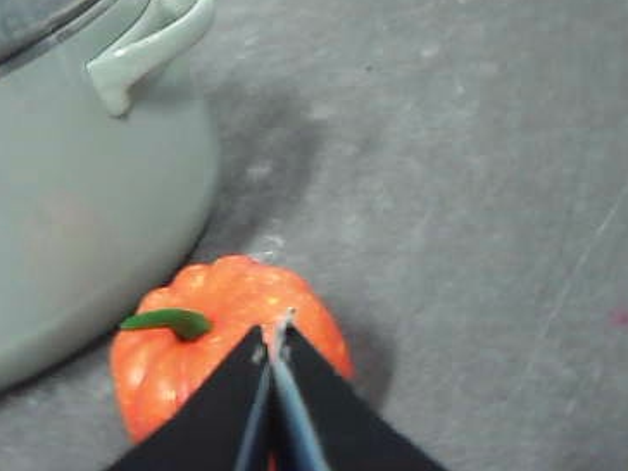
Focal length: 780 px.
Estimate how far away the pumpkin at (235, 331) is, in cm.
26.6
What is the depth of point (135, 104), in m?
0.32
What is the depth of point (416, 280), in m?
0.33
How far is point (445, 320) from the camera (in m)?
0.30
